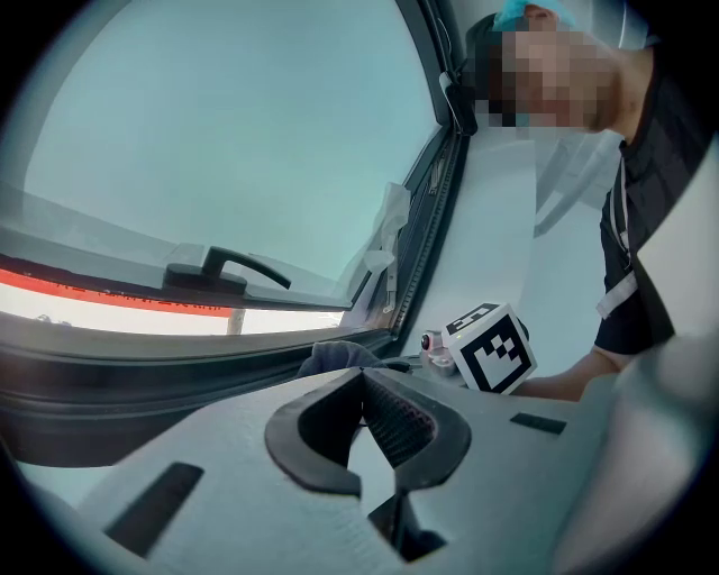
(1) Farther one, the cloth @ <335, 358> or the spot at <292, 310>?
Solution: spot at <292, 310>
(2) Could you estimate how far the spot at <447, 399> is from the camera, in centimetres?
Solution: 6.4
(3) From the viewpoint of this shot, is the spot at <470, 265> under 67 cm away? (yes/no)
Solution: Yes
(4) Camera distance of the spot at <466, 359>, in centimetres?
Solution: 10.4
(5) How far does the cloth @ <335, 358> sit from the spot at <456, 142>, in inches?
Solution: 29.6
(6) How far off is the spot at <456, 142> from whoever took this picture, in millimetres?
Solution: 452
